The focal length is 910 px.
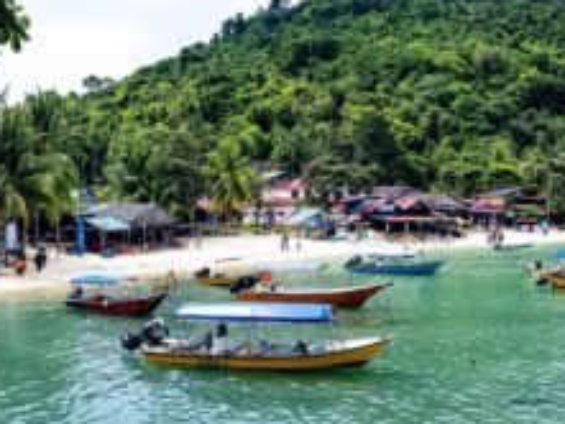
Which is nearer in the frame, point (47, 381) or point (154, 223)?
point (47, 381)

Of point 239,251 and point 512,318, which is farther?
point 239,251

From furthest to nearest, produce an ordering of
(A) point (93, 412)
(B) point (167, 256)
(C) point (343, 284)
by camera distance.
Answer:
(B) point (167, 256) → (C) point (343, 284) → (A) point (93, 412)

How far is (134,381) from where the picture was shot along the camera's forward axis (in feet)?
85.7

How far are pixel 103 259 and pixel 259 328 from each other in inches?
1166

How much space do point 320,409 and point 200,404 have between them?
3.09m

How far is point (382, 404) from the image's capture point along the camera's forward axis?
869 inches

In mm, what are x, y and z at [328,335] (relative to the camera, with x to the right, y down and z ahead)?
(1696, 4448, 32919)

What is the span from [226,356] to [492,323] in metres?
12.8

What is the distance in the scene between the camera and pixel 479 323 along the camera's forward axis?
1371 inches

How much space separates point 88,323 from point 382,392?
17.5 metres

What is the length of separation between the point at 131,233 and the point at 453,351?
44.0 meters

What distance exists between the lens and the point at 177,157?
78576 millimetres

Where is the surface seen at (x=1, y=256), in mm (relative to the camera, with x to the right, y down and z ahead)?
(-15728, 2661, 56675)

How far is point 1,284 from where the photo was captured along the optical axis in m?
49.6

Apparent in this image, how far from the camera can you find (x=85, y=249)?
6529 centimetres

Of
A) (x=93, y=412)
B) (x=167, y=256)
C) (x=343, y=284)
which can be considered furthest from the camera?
(x=167, y=256)

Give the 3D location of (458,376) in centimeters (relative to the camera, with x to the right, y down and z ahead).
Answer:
(490, 460, 2495)

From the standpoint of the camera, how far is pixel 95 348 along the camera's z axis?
3165 centimetres

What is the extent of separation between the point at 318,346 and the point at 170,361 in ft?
14.8

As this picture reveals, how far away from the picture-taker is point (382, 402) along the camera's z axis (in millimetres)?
22317

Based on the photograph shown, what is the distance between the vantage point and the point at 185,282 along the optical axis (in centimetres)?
5259

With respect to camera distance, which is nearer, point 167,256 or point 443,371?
point 443,371
